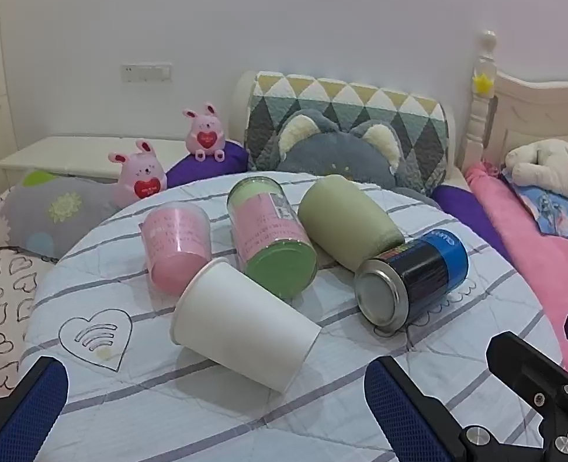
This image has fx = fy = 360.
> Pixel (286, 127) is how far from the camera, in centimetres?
106.0 cm
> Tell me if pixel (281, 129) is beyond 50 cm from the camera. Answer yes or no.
yes
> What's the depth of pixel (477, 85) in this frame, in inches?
41.2 in
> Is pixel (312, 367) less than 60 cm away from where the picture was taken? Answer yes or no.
yes
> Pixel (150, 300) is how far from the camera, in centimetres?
29.5 cm
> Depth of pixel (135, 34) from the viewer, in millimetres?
1237 mm
